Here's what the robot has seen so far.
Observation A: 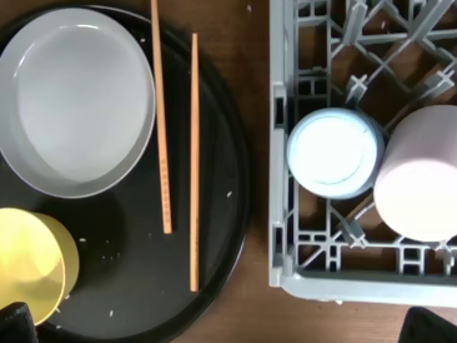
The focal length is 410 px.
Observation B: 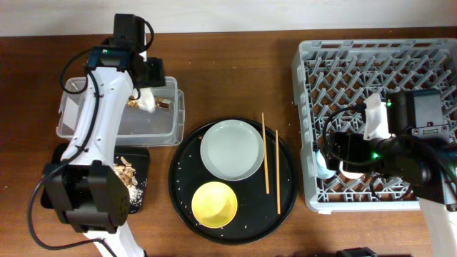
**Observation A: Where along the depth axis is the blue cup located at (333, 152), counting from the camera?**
roughly 26.3 cm

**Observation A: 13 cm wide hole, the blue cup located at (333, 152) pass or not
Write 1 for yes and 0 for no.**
1

